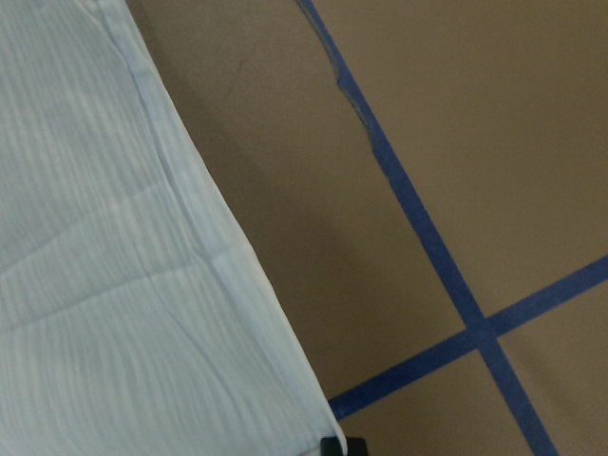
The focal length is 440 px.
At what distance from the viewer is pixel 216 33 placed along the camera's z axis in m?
0.236

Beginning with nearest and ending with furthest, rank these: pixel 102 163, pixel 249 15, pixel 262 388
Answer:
pixel 262 388 → pixel 102 163 → pixel 249 15

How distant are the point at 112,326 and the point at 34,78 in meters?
0.137

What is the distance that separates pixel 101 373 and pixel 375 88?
7.59 inches

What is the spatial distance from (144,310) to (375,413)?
0.118m

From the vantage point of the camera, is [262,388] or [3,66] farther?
[3,66]

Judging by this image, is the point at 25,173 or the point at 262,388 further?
the point at 25,173

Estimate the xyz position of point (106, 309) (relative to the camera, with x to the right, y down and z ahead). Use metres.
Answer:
(-0.093, 0.039, 0.207)

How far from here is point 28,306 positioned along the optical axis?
209 millimetres

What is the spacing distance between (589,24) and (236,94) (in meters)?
0.191

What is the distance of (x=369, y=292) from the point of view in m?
0.213

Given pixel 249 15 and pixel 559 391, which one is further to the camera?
pixel 249 15

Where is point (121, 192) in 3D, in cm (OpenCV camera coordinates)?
(-8.9, -1.7, 21.2)

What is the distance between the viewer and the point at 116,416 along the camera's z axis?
198mm

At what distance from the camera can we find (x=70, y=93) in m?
0.226

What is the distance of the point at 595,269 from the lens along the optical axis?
0.212 m

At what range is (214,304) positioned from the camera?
0.203 m

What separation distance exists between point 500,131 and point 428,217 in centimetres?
5.8

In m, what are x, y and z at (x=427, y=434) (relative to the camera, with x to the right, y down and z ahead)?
(0.057, 0.096, 0.202)

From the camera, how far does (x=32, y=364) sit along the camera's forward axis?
0.671 feet

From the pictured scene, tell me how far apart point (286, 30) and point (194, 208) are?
109 millimetres

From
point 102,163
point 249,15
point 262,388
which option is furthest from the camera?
point 249,15

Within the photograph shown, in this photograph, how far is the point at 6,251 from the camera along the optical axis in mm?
212
